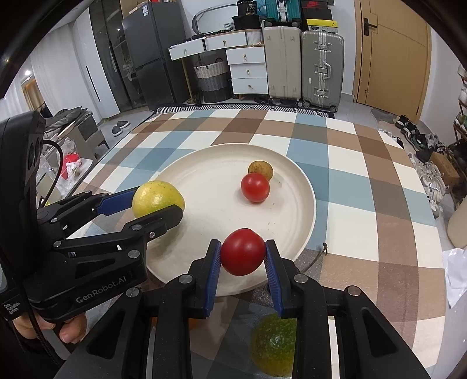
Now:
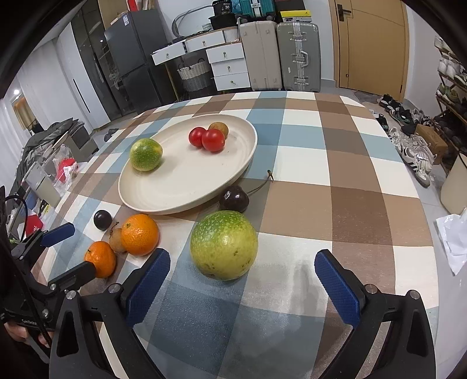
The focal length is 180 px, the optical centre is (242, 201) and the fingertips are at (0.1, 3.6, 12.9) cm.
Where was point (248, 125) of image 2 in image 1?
[301, 173]
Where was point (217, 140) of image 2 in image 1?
[262, 190]
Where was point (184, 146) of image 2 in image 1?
[215, 183]
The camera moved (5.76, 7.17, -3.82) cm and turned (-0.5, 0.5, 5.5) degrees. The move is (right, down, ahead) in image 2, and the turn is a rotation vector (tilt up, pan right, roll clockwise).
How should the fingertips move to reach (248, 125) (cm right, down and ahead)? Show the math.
Same point in image 1: (301, 173)
Lens distortion: small
With the camera's turn undone = (301, 173) rotated by (0.5, -0.5, -5.5) degrees = (296, 166)
Shift in x = 296 - 248 = 48 px
Pixels from centre = 296 - 242 = 54 px
Depth = (focal length * move right - pixels from centre * move ahead) / shift = (180 * 5.76 - 54 * (-3.82)) / 48 = (1036.8 - (-206.28)) / 48 = 1243.08 / 48 = 25.9 cm
Right of the camera: about 1.0 cm
Down from the camera: about -11.9 cm
Offset = (right, down, depth) - fingertips = (1.0, -11.9, 25.9) - (0.1, 3.6, 12.9) = (0.9, -15.5, 13.0) cm
Between the fingers? no
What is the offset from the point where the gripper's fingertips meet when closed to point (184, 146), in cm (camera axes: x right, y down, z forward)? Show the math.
Same point in image 1: (215, 183)
Lens distortion: too large to triangulate
Depth by eye: about 29.0 cm
Right of the camera: about -10.0 cm
Down from the camera: about -9.6 cm
Offset = (right, down, depth) - fingertips = (-10.0, -9.6, 29.0) - (0.1, 3.6, 12.9) = (-10.1, -13.2, 16.1) cm
Between the fingers? no
